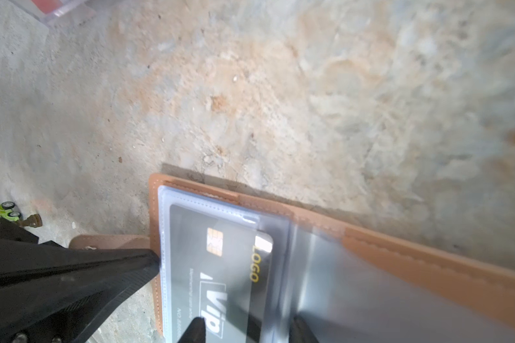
In this image, the depth of the dark grey Vip card near (212,266) is roughly 11.4 centimeters.
In the wrist camera image, the vertical offset of the dark grey Vip card near (212,266) from the gripper's pointing line is 0.9 centimeters up.
The left/right displacement of the dark grey Vip card near (212,266) relative to the tool tip is 1.8 centimeters left.
